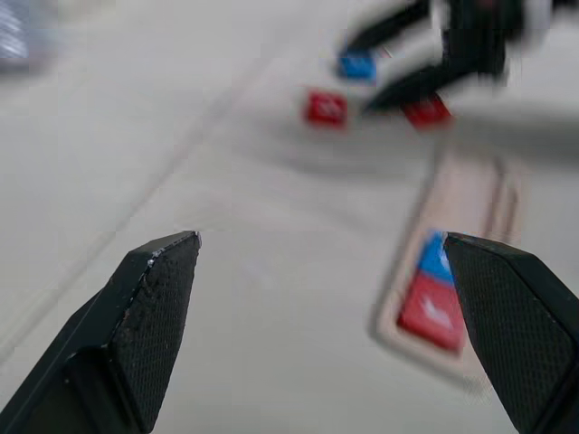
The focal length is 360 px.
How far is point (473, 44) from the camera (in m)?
0.196
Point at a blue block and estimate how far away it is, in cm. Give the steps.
Location: (356, 67)
Edge pixels: (338, 67), (375, 67)
Size in the image = 375 − 338 = 37 px
True size ≈ 3.0 cm
Distance = focal length × true size ÷ size in the image = 360 × 3.0 ÷ 37 = 29.2 cm
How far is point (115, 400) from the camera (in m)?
0.061
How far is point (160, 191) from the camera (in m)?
0.218
